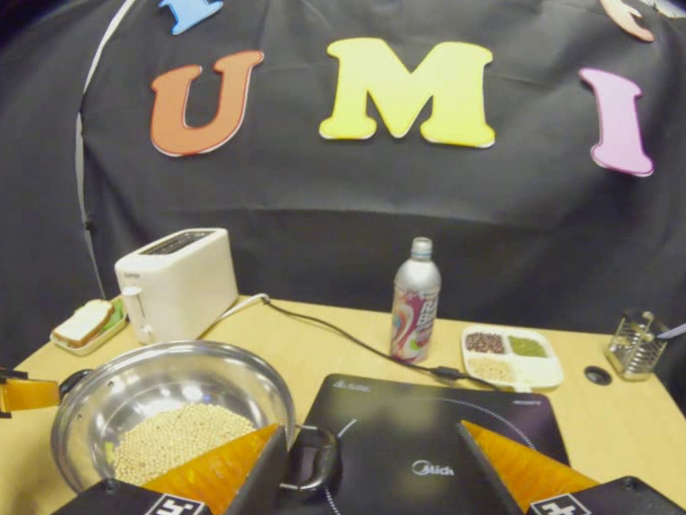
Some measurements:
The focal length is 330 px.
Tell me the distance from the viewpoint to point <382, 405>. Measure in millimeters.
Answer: 318 mm or so.
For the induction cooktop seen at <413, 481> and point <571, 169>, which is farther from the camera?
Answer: Point <571, 169> is deeper.
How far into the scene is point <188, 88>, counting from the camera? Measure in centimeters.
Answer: Roughly 69.1 cm.
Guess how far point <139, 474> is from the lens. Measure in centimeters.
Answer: The camera is 20.9 cm from point <139, 474>.
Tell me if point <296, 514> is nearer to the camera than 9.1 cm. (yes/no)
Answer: No.
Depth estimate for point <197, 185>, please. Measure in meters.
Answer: Roughly 0.771 m.
